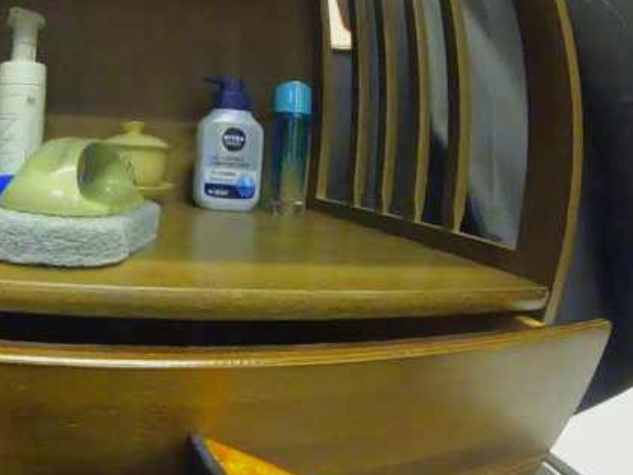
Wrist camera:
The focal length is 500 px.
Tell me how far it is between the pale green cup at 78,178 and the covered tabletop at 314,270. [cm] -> 12.3
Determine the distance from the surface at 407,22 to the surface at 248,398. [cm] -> 38.2
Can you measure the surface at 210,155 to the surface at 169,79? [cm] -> 13.1
